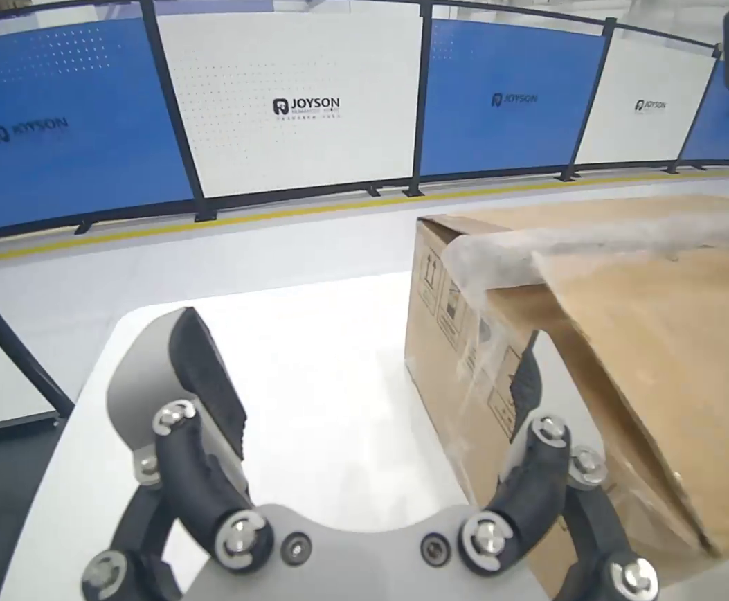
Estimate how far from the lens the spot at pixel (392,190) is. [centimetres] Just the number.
258.4
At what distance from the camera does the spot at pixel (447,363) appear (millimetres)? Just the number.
238
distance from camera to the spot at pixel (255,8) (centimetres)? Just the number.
174.4
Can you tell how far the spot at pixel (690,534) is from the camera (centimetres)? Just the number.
8.2
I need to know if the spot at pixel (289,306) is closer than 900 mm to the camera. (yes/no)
yes
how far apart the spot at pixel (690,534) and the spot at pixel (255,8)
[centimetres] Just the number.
241.5
